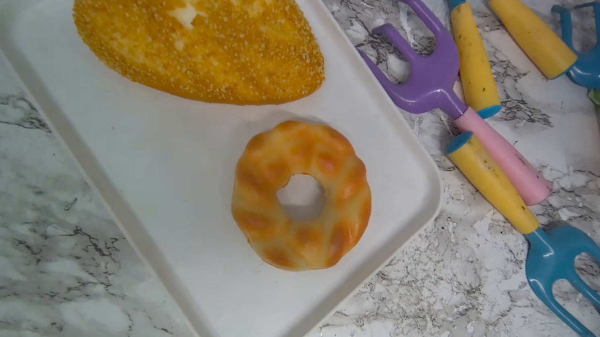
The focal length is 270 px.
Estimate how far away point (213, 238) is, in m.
0.197
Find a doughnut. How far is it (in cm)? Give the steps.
Pixel: (301, 148)
Edges: (293, 270), (310, 124)
Apparent span = √((310 - 293)² + (270 - 124)²) = 147 px
True span ≈ 10.0 cm
Distance = focal length × true span / apparent span = 270 × 10.0 / 147 = 18.4 cm
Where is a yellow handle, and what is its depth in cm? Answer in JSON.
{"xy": [548, 52], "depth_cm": 26.3}
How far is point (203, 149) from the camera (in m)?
0.203
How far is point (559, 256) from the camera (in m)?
0.237
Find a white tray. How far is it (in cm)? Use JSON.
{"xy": [155, 146], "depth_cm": 19.6}
